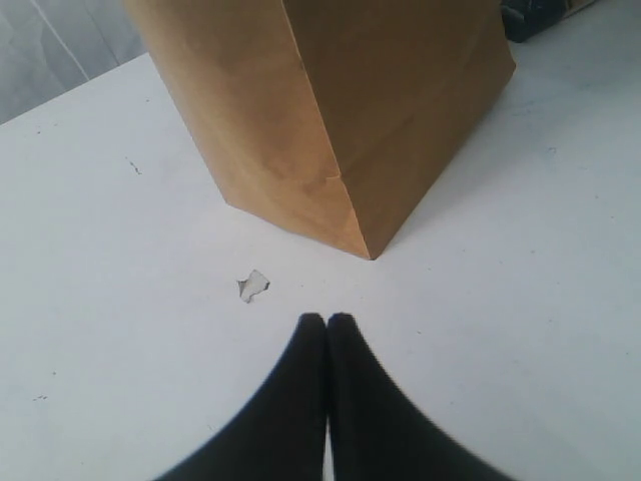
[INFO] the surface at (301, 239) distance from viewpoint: 339 mm
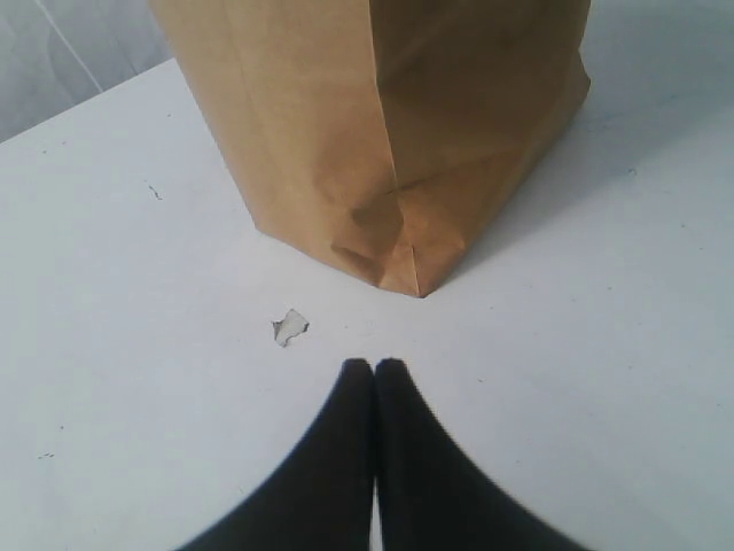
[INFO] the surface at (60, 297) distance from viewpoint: 395 mm
